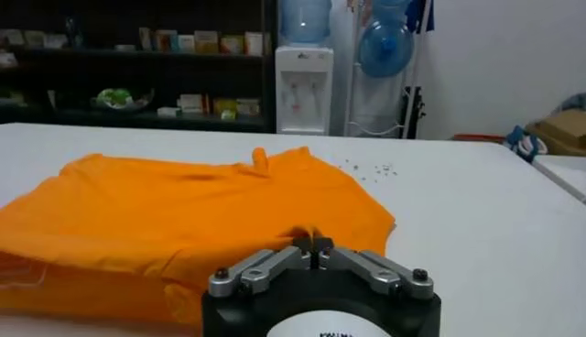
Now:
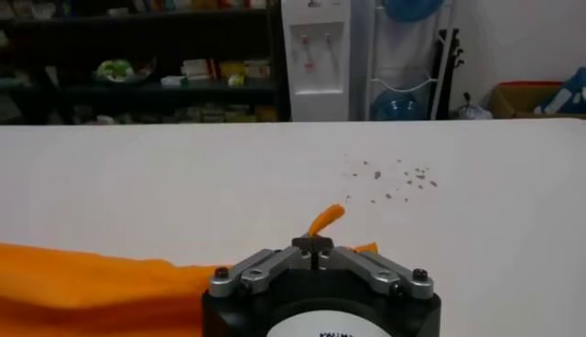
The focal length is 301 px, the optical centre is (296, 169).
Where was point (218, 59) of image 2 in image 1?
[212, 96]
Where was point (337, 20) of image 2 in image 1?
[321, 70]
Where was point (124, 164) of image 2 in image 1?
[157, 154]
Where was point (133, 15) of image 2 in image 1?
[139, 51]
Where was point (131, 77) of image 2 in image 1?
[129, 105]
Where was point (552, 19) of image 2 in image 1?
[492, 87]
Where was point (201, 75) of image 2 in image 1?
[196, 108]
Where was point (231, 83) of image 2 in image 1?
[223, 117]
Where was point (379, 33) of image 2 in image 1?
[356, 85]
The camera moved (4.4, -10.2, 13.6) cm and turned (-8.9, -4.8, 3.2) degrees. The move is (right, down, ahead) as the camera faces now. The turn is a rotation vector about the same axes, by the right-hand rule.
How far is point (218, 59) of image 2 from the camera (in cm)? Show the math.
In image 1: (212, 96)
Lens distortion: small
Without the rotation = (212, 96) rotated by (8.9, 4.8, -3.2) degrees = (230, 51)
Parallax in x = 230 − 218 = 12 px
Pixels from centre = 230 − 296 = -66 px
Depth = (focal length × move right − pixels from centre × move ahead) / parallax = (301 × 4.4 − (-66) × 13.6) / 12 = (1324.4 − (-897.6)) / 12 = 2222 / 12 = 185.2 cm
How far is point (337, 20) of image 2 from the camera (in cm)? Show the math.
In image 1: (321, 70)
Lens distortion: small
Without the rotation = (321, 70) rotated by (8.9, 4.8, -3.2) degrees = (342, 11)
Parallax in y = 11 − 20 = -9 px, too small to triangulate
Depth ≈ 128.7 cm
